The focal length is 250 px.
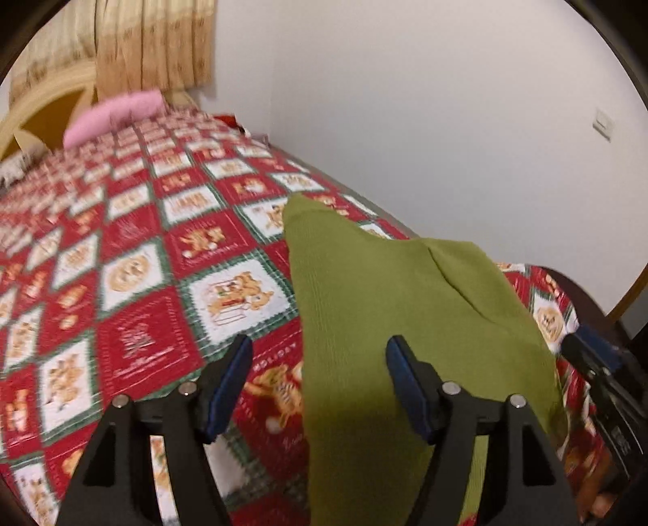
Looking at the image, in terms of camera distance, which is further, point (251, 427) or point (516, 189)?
point (516, 189)

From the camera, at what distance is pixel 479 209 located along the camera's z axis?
90.1cm

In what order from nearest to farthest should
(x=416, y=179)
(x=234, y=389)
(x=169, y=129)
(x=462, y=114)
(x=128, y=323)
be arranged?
(x=234, y=389) → (x=128, y=323) → (x=169, y=129) → (x=462, y=114) → (x=416, y=179)

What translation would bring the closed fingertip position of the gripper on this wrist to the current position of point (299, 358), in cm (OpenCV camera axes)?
(-1.2, 2.5, 4.3)

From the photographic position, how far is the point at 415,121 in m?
0.934

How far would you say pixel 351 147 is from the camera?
1.315 meters

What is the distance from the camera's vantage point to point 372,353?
120 millimetres

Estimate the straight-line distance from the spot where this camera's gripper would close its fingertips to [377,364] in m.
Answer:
0.035

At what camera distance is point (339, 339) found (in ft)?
0.411

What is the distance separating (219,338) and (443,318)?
16.7cm

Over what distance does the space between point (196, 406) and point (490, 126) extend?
1.150 m

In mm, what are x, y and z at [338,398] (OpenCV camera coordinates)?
(10, 57, 105)

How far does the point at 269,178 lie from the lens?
1.309ft

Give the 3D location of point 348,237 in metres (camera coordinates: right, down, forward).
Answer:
(0.026, -0.031, 0.200)

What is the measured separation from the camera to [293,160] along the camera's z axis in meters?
1.776

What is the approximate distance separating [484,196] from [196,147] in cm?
107.9

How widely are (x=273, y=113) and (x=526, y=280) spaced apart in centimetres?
203.0

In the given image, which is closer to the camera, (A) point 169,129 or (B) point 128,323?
(B) point 128,323

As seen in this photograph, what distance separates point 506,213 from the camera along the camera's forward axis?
0.801m

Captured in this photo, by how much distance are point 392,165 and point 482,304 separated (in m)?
1.197

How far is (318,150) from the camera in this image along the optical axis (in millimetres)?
1536

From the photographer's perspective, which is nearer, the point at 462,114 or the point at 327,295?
the point at 327,295

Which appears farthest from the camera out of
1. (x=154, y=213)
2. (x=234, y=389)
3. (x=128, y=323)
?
(x=154, y=213)

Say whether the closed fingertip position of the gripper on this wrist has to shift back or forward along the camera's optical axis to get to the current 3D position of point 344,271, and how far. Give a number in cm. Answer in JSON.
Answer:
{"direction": "forward", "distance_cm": 3.4}

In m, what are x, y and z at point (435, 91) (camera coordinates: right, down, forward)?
(0.518, -0.807, 0.769)

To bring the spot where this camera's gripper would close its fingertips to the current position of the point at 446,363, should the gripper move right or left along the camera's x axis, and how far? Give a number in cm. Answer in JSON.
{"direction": "right", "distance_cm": 7.9}

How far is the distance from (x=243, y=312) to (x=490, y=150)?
108.2 centimetres
